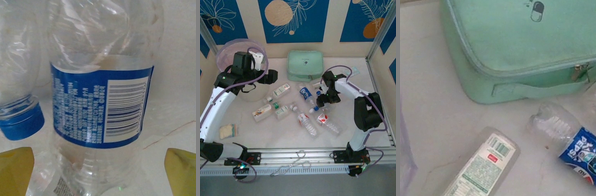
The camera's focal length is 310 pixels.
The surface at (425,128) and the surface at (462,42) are 13.4 centimetres apart.
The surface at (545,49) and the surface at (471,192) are 21.9 centimetres apart.
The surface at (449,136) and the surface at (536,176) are 13.9 centimetres apart.
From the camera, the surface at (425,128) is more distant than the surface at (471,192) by 9.2 centimetres.
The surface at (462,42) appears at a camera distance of 41.8 centimetres.
